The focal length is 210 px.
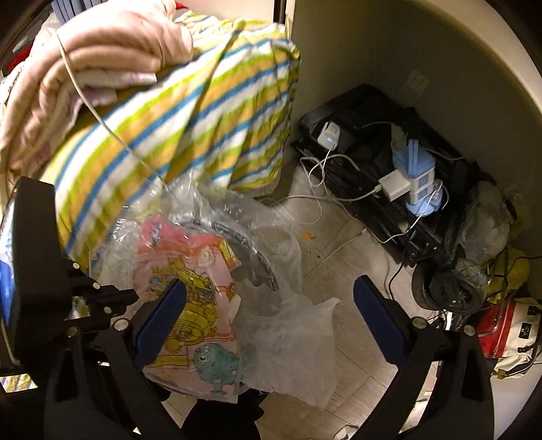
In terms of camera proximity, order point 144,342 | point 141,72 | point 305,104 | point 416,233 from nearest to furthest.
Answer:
point 144,342
point 141,72
point 416,233
point 305,104

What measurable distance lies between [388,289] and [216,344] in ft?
1.811

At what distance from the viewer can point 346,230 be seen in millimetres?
600

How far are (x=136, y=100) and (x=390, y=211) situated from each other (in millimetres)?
543

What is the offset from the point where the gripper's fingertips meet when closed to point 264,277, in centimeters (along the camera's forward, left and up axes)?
(11.6, 0.7, -2.8)

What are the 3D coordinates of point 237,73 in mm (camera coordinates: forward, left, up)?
(228, 43, 208)

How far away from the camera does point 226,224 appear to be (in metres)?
0.262

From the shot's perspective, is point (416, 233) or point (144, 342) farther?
point (416, 233)

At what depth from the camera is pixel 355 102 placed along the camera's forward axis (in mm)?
580

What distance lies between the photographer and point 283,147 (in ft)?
1.387

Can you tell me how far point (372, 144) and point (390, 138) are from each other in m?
0.068

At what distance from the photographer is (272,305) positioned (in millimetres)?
230

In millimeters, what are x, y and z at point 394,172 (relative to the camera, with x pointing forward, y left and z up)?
(400, -287, 118)

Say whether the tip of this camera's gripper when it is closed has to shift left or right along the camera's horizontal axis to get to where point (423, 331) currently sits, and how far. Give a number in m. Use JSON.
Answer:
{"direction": "right", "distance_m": 0.060}

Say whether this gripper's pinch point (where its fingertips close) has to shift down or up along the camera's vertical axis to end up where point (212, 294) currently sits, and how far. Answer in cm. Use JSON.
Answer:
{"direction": "down", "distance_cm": 3.7}

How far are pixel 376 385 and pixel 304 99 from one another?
0.863 metres

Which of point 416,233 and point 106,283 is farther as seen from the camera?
point 416,233

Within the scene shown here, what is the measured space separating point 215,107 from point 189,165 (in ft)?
0.293

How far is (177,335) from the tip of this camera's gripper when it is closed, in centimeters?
13.8

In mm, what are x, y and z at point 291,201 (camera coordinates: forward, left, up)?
(621, -67, 66)

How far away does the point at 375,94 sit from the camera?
61.3cm

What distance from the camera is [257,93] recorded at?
0.879 ft

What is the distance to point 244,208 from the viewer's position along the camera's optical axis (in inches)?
13.28

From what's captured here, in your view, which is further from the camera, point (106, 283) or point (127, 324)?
point (106, 283)

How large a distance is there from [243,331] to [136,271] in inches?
5.86

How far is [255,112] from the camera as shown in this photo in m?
0.282

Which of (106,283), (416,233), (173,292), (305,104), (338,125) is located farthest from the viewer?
(338,125)
